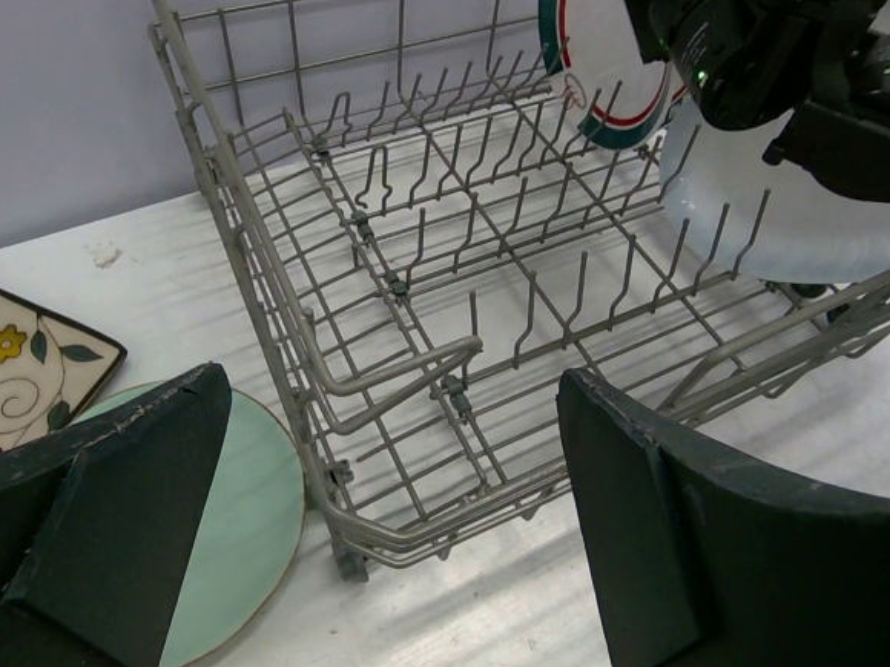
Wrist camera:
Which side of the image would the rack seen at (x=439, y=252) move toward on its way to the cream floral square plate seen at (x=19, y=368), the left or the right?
Left
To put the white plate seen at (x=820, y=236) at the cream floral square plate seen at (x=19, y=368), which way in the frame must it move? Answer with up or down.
Down
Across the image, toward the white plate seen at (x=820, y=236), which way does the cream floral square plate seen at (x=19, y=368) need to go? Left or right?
Right
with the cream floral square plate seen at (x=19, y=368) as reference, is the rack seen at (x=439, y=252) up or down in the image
Up
